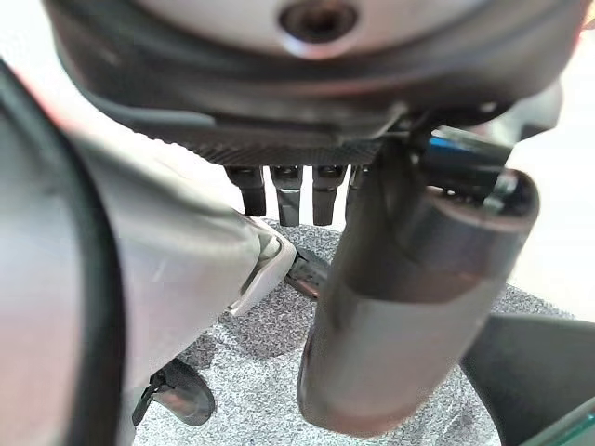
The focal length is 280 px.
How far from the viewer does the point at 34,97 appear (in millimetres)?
66

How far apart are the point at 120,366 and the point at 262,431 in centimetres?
51.7

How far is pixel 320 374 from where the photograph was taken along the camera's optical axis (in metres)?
0.100

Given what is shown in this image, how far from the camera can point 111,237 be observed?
0.277 feet

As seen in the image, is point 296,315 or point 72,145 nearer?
point 72,145

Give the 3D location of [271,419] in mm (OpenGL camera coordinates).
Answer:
(-70, -328, -512)

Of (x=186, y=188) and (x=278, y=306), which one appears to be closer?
(x=186, y=188)

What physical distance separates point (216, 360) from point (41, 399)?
0.490m

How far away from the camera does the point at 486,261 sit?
60 millimetres

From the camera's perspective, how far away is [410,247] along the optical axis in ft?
0.203

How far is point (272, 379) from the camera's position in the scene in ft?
1.672

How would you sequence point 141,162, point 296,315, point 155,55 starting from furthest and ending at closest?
point 296,315 > point 141,162 > point 155,55

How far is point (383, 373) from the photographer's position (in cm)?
8.6

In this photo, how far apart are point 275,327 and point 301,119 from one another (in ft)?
1.610

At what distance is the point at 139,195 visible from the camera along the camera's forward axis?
0.306 feet

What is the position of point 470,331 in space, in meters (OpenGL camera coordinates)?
(0.042, -0.025, -0.075)

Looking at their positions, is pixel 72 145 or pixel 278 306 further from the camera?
pixel 278 306

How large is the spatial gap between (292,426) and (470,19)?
1.984 ft

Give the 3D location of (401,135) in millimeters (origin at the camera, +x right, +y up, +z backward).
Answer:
(20, 22, -62)

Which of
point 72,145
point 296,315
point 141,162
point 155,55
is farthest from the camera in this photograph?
point 296,315

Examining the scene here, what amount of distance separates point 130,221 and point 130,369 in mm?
56

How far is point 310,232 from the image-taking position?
0.512 m

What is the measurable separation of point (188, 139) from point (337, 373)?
82 mm
